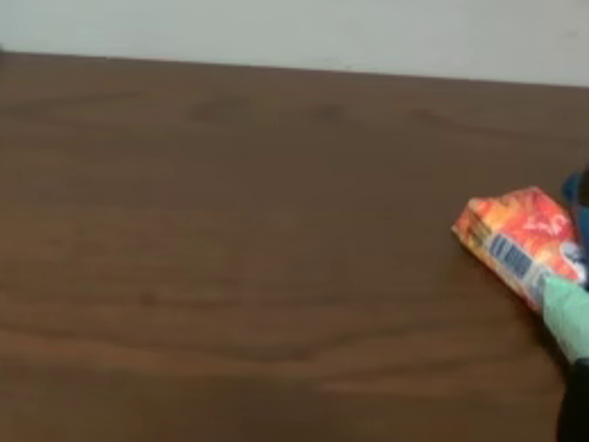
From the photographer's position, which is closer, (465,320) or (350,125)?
(465,320)

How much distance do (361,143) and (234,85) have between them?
120mm

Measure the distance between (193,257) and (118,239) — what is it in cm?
4.3

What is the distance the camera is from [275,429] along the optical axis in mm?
310

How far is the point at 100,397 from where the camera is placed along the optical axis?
30.7 centimetres

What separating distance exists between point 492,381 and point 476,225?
0.099 meters

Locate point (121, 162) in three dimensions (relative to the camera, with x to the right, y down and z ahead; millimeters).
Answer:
(-112, -38, 464)

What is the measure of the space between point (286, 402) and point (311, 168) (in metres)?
0.199

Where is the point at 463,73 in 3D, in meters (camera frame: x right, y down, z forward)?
(0.138, -0.124, 0.639)

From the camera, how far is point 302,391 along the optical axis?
33.0 cm

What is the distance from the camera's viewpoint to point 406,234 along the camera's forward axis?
44.0cm

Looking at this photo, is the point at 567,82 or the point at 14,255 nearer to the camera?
the point at 14,255

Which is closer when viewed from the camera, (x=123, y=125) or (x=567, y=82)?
(x=123, y=125)

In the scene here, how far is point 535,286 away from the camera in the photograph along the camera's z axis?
386 millimetres

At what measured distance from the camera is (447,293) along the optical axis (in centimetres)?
40.1

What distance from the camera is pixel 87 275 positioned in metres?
0.369

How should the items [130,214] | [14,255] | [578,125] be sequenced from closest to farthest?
[14,255]
[130,214]
[578,125]

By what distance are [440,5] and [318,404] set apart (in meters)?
0.387

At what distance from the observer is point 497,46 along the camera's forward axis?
0.629 meters

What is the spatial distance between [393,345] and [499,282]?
8.6 cm

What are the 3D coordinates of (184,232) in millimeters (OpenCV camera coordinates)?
(-63, 6, 411)

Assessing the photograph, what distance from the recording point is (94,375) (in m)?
0.317

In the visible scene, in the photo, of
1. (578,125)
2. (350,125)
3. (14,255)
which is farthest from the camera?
(578,125)
